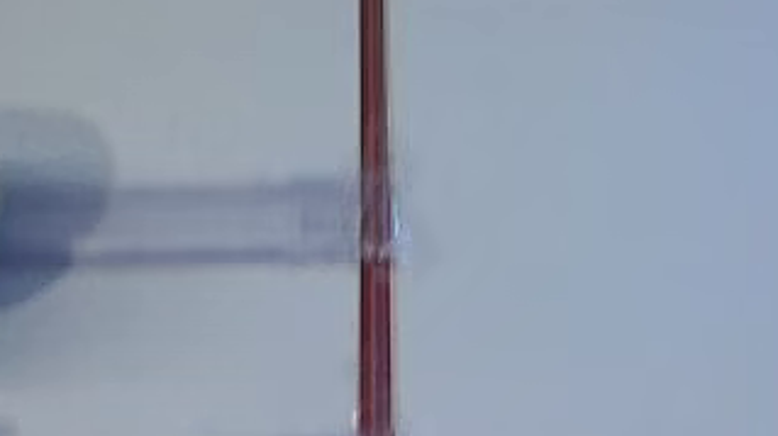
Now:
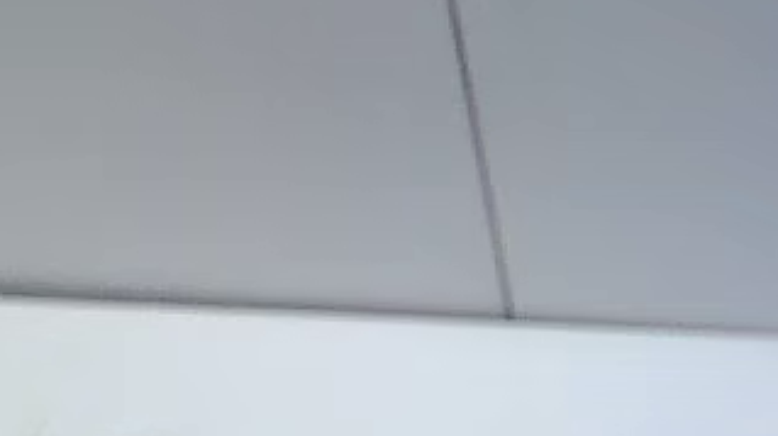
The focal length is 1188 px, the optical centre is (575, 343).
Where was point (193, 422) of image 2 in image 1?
out of view
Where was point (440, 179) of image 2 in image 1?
out of view
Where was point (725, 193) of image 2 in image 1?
out of view
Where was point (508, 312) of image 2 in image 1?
out of view
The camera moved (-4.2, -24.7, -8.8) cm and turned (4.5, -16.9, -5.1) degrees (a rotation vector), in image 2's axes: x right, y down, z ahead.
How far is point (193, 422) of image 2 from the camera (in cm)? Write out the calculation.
In image 1: out of view, so can't triangulate
Depth by eye ≈ 72.5 cm
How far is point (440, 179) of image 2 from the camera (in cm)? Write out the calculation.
In image 1: out of view, so can't triangulate
Depth by eye ≈ 68.5 cm
